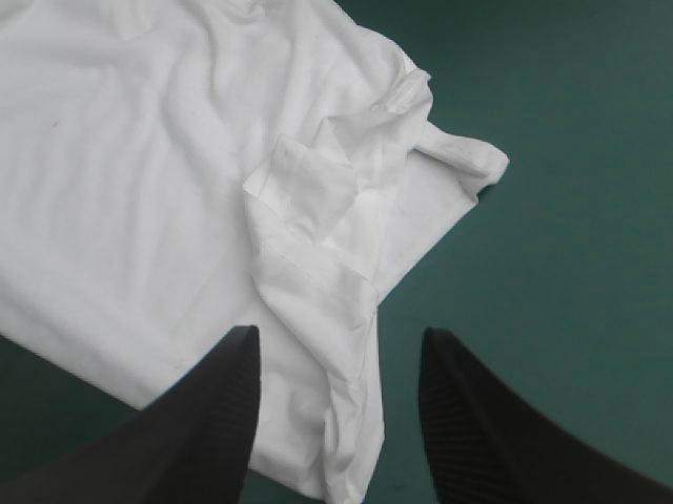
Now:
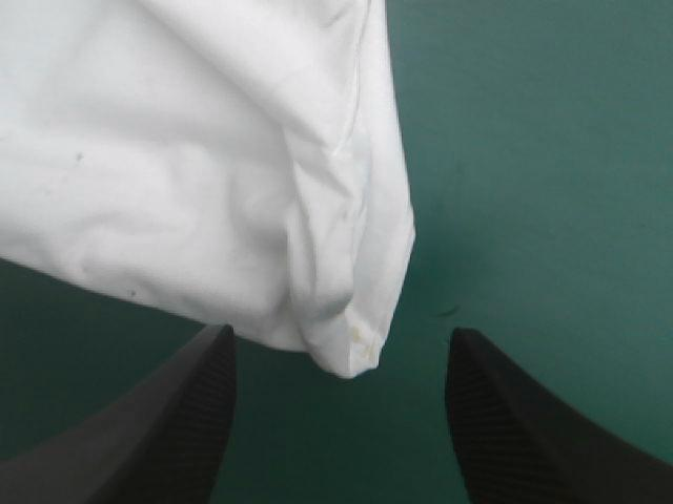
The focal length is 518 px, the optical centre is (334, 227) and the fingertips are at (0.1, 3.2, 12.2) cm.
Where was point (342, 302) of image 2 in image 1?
[349, 460]
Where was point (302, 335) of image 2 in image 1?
[322, 481]
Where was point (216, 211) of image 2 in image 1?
[283, 409]
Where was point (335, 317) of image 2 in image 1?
[342, 472]
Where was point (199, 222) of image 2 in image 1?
[272, 415]
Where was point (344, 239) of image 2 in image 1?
[353, 427]
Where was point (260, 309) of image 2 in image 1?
[300, 465]
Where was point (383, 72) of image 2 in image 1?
[374, 352]
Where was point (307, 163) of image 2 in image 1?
[337, 389]
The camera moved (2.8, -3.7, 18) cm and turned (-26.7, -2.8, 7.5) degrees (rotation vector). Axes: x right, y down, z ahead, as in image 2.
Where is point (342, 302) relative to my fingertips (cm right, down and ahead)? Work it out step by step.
Same point in image 1: (349, 460)
Lens distortion: small
Corrected for the turn = (349, 460) rotated by (26.7, 2.8, -7.5) degrees = (385, 200)
Parallax in y = 200 - 302 = -102 px
Pixels from centre = 200 - 227 = -27 px
Depth = (focal length × move down - pixels from centre × move ahead) / parallax = (518 × (-3.7) - (-27) × 18) / (-102) = (-1916.6 - (-486)) / (-102) = -1430.6 / (-102) = 14.0 cm
Right of the camera = (x - centre x) × depth / focal length = (342 - 334) × 14.0 / 518 = 0.2 cm
Down from the camera = (y - centre y) × depth / focal length = (302 - 227) × 14.0 / 518 = 2.0 cm
Offset = (right, down, depth) - fingertips = (0.2, 2.0, 14.0) - (0.1, 3.2, 12.2) = (0.1, -1.2, 1.8) cm
Between the fingers? no
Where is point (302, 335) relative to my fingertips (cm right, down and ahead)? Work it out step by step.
Same point in image 1: (322, 481)
Lens distortion: small
Corrected for the turn = (322, 481) rotated by (26.7, 2.8, -7.5) degrees = (363, 220)
Parallax in y = 220 - 335 = -115 px
Pixels from centre = 220 - 227 = -7 px
Depth = (focal length × move down - pixels from centre × move ahead) / parallax = (518 × (-3.7) - (-7) × 18) / (-115) = (-1916.6 - (-126)) / (-115) = -1790.6 / (-115) = 15.6 cm
Right of the camera = (x - centre x) × depth / focal length = (302 - 334) × 15.6 / 518 = -1.0 cm
Down from the camera = (y - centre y) × depth / focal length = (335 - 227) × 15.6 / 518 = 3.3 cm
Offset = (right, down, depth) - fingertips = (-1.0, 3.3, 15.6) - (0.1, 3.2, 12.2) = (-1.1, 0.1, 3.4) cm
Between the fingers? no
